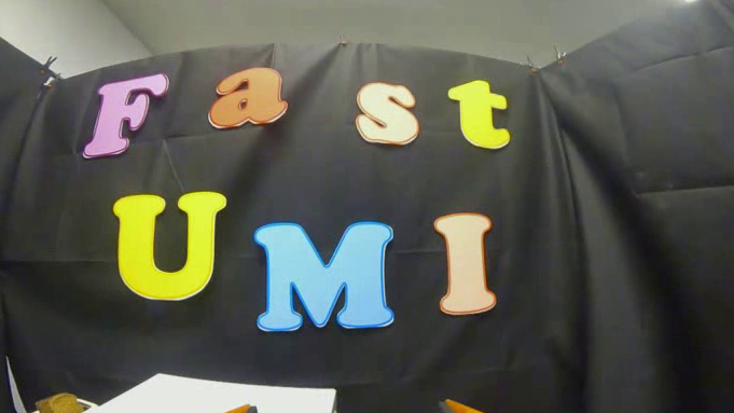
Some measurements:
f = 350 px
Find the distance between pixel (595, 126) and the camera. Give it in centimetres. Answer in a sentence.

Relative to the camera, pixel (595, 126) sits at a depth of 81.1 centimetres.

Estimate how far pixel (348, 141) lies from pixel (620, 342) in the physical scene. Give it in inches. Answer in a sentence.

Measured in 3D, the distance from pixel (620, 342) to pixel (348, 141) is 36.8 inches.

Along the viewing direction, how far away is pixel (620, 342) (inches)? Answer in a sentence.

Looking through the camera, pixel (620, 342) is about 24.8 inches away.

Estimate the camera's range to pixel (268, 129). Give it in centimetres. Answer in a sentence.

Along the camera's viewing axis, pixel (268, 129) is 91.4 centimetres out.

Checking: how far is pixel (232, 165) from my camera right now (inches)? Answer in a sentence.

From where the picture was taken, pixel (232, 165) is about 34.1 inches away.

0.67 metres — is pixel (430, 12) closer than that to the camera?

No.

